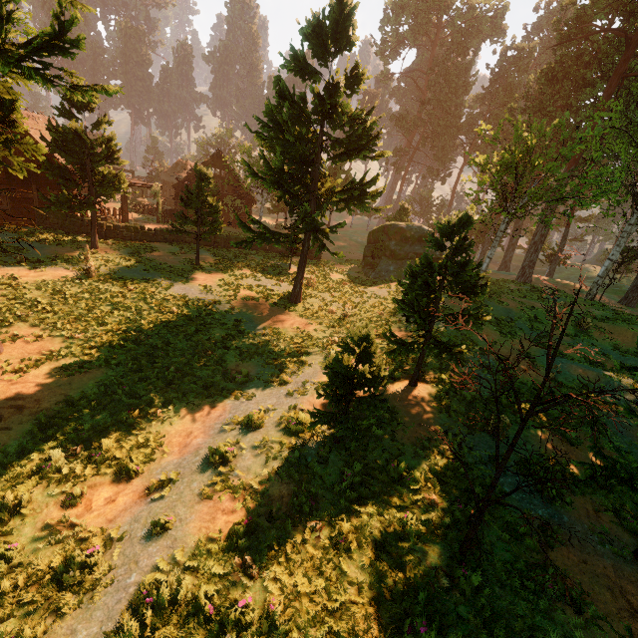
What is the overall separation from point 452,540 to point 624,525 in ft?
15.2

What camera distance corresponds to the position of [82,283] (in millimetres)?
15844

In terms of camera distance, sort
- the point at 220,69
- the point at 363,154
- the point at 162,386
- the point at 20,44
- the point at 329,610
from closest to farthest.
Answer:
the point at 329,610, the point at 20,44, the point at 162,386, the point at 363,154, the point at 220,69

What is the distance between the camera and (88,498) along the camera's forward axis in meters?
7.30

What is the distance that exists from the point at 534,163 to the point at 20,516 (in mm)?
24724

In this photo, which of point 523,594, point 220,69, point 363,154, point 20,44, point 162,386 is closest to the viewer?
point 523,594

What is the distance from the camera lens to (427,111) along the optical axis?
47.9 m

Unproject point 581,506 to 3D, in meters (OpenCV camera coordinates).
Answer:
(6.46, 4.62, 7.84)

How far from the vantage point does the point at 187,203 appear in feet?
63.5

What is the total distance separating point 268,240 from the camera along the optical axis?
647 inches

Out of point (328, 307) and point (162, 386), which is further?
point (328, 307)

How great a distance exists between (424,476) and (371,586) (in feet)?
9.49

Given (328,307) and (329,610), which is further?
(328,307)

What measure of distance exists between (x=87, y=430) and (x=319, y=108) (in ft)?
47.8

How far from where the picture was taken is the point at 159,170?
50375mm

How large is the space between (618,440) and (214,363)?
15.0 meters

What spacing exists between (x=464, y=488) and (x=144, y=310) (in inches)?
588

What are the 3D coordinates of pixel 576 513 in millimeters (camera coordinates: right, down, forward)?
(6134, 4639, 7594)

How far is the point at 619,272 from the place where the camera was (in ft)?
130

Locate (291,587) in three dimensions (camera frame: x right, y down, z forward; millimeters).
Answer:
(-468, 4589, 5449)

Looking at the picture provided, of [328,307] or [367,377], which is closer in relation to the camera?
[367,377]

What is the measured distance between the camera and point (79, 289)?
15344mm

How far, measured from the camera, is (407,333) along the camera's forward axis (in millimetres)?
16188
